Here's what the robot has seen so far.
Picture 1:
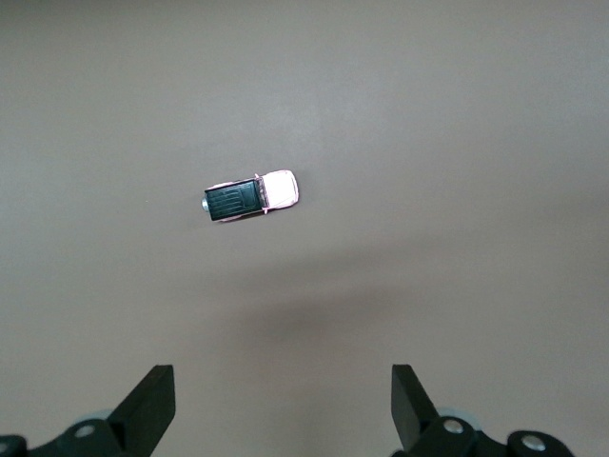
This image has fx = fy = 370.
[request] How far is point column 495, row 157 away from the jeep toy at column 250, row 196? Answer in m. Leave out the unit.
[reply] 0.355
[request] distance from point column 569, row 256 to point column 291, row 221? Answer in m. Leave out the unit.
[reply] 0.420
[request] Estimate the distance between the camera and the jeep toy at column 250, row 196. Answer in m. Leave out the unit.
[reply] 0.512
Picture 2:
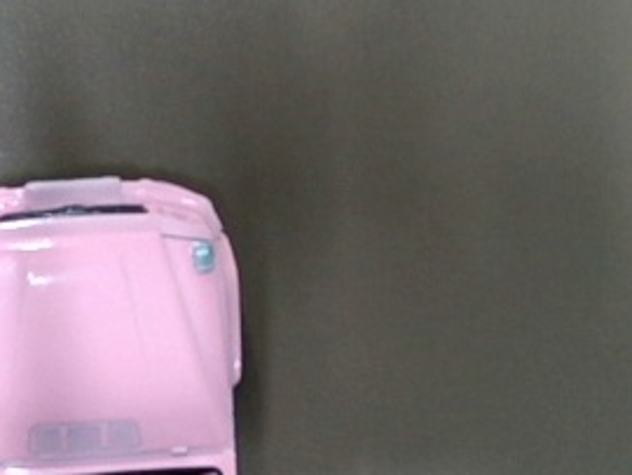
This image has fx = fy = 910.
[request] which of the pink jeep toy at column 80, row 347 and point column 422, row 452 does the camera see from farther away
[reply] point column 422, row 452
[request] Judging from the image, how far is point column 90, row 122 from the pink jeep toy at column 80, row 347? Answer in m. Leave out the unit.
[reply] 0.044
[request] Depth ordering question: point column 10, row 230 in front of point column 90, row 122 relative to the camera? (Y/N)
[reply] Y
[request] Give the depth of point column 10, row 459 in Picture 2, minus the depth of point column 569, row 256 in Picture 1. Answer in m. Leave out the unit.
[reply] -0.423
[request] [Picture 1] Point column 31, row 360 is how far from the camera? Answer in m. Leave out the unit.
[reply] 0.575
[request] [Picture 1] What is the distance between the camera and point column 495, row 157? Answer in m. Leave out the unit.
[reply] 0.529
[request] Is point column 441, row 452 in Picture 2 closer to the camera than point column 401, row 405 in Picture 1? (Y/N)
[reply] N
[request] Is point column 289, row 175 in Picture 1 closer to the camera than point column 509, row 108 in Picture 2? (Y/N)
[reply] N
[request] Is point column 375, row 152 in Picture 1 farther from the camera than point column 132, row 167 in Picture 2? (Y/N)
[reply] Y
